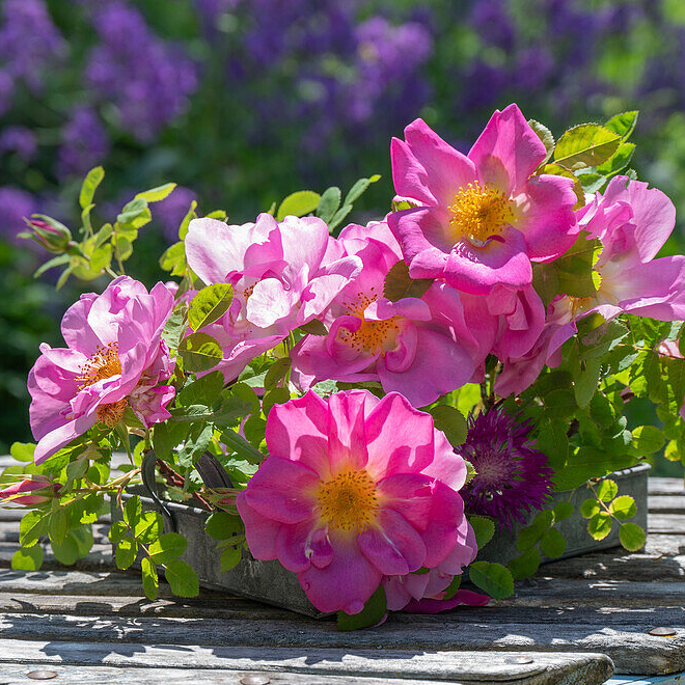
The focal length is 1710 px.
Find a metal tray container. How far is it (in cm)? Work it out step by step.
Pixel: (292, 591)
Opposite edges: (192, 567), (644, 512)
Apparent size = √((644 - 192)² + (567 - 512)²) = 455 px
Actual size ≈ 24.3 cm
Depth = focal length · actual size / apparent size = 1710 · 24.3 / 455 = 91.3 cm
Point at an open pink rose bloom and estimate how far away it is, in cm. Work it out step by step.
Pixel: (356, 498)
Opposite edges: (267, 443), (466, 563)
Apparent size = √((466 - 267)² + (563 - 443)²) = 232 px
Actual size ≈ 10.9 cm
Depth = focal length · actual size / apparent size = 1710 · 10.9 / 232 = 80.3 cm
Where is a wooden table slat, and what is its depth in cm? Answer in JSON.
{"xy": [230, 658], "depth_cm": 80.0}
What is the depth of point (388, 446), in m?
0.803
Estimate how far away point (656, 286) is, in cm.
83.9
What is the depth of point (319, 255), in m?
0.849
